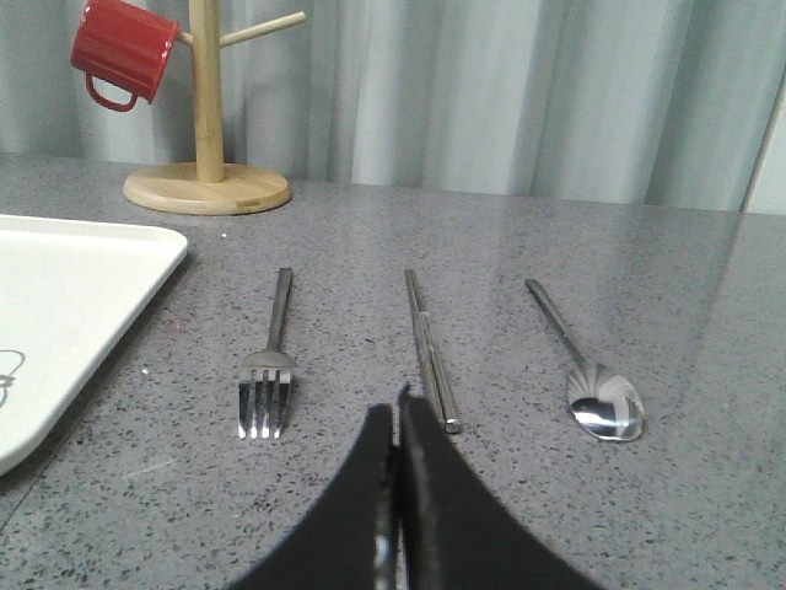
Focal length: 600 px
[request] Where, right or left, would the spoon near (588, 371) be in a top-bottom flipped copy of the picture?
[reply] right
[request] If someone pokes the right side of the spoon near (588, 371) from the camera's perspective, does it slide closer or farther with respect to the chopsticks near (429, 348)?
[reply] closer
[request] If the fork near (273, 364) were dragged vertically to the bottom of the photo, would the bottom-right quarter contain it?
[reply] no
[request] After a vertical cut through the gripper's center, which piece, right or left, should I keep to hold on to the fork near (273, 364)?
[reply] left
